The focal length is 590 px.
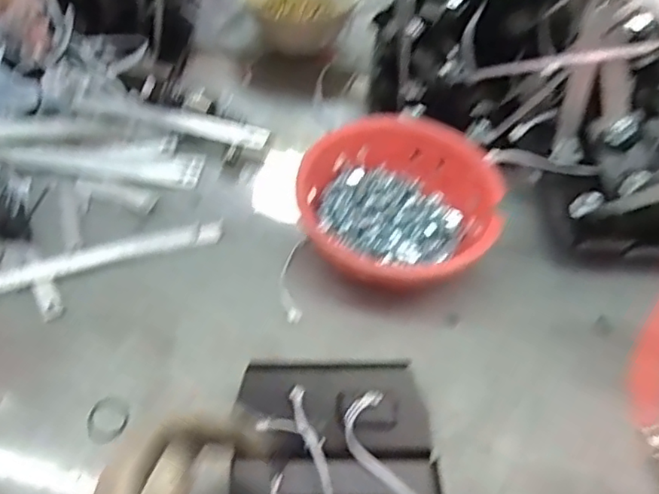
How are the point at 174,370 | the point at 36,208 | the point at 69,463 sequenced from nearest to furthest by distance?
1. the point at 69,463
2. the point at 174,370
3. the point at 36,208

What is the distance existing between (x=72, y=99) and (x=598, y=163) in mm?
550

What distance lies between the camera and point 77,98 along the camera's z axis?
2.081 ft

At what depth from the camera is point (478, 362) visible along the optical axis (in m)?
0.525

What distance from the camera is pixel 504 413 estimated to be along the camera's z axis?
50.0cm

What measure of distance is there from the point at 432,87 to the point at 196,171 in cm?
26.9

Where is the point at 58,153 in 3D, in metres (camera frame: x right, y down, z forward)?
(-0.293, -0.101, 0.604)

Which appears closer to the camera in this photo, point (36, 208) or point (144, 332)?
point (144, 332)

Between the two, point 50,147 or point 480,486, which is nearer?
point 480,486

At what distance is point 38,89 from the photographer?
2.084 ft

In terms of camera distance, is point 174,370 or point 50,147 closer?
point 174,370

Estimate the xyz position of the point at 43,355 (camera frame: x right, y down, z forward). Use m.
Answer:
(-0.254, 0.096, 0.492)

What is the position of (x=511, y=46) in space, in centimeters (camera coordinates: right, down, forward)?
(18.0, -20.4, 63.4)

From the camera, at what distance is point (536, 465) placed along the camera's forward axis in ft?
1.550

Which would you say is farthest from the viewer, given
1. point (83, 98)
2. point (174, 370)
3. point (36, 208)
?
point (83, 98)

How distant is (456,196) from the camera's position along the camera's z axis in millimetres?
589

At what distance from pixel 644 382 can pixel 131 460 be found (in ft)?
1.064

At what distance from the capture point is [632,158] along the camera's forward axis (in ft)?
1.958

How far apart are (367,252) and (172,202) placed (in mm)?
209

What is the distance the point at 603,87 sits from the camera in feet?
2.045

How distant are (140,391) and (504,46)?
49.2 cm

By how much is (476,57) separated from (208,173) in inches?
11.87

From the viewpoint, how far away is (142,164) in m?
0.618
